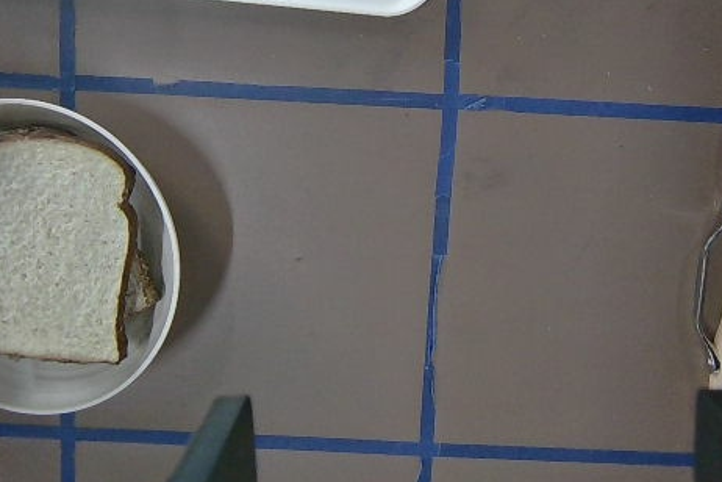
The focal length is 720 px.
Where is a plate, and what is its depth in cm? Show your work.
Location: (53, 390)
Endpoints: (46, 104), (46, 415)
Apparent size = 415 - 104 = 311 px
Real size: about 20.0 cm
Distance from the camera = focal length * real size / apparent size = 720 * 20.0 / 311 = 46.3 cm
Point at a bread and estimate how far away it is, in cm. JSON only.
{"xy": [32, 266], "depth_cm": 45.0}
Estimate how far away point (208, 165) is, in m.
0.471
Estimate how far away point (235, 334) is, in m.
0.485
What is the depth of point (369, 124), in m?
0.469
